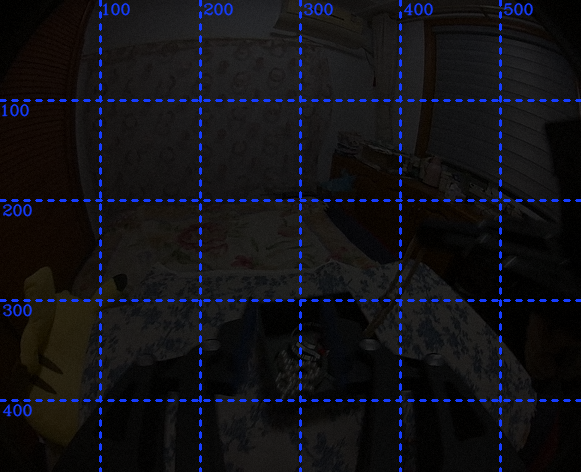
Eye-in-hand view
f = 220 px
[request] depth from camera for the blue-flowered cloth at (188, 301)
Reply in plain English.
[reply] It's 324 mm away.
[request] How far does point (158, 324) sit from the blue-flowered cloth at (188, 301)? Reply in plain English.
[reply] 64 mm
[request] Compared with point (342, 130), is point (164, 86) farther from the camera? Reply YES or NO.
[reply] NO
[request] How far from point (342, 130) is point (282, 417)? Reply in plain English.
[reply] Looks like 2439 mm.
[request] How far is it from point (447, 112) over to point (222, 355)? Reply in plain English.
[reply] About 2182 mm.
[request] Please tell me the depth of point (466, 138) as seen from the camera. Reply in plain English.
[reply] I'd estimate 1214 mm.
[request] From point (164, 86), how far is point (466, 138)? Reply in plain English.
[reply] That's roughly 2492 mm.
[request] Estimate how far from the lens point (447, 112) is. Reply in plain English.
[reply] The depth is 1295 mm.
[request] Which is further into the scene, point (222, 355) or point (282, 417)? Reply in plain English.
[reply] Point (282, 417).
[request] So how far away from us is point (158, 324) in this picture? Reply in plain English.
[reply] 279 mm.
